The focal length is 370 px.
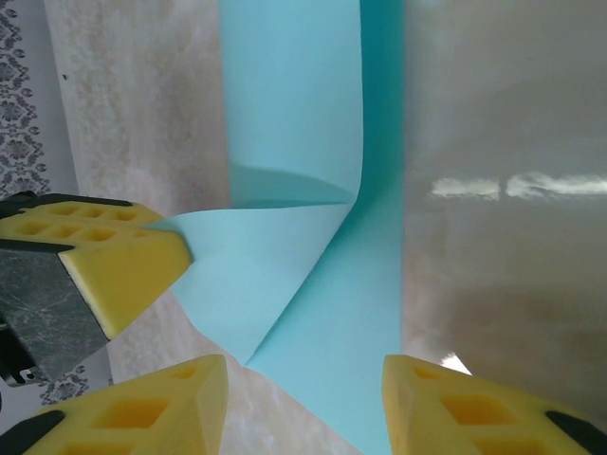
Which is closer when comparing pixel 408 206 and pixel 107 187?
pixel 408 206

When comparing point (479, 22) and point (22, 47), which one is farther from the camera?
point (22, 47)

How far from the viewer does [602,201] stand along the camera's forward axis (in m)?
0.066

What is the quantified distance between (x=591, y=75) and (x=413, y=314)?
0.067 meters

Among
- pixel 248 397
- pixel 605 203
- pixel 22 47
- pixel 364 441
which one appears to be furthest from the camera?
pixel 22 47

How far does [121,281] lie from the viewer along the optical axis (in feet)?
0.365

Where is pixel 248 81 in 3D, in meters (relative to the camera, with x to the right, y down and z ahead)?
(-0.022, -0.061, 0.150)

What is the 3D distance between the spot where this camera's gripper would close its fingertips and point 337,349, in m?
0.041

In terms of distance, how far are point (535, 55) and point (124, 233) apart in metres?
0.125

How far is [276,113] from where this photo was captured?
13.9cm

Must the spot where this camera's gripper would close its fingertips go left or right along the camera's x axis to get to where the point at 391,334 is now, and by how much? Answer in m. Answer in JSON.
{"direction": "right", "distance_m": 0.026}

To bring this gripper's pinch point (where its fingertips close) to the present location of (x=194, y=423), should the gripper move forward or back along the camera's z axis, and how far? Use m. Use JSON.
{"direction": "back", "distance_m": 0.025}

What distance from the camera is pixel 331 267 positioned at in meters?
0.128

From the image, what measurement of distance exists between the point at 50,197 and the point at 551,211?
17.3cm

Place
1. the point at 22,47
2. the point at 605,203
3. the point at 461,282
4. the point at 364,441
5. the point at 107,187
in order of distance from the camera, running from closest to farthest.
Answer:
1. the point at 605,203
2. the point at 461,282
3. the point at 364,441
4. the point at 107,187
5. the point at 22,47

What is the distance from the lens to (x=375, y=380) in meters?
0.120

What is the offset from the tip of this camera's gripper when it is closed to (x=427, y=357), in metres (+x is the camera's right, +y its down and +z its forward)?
(0.033, -0.001, 0.009)

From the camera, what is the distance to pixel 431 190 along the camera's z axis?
9.3 cm

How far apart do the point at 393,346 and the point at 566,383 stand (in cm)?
4.5

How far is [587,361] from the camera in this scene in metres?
0.072

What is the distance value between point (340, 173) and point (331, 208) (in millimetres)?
11

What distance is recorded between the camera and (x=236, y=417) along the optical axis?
0.216m

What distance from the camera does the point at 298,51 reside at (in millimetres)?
124

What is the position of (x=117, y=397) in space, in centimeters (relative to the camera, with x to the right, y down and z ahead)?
(-3.5, 3.1, 6.9)

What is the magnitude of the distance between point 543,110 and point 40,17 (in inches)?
28.14

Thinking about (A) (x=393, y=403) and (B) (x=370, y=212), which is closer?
(A) (x=393, y=403)

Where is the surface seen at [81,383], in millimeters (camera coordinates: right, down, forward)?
(-394, 268, 652)
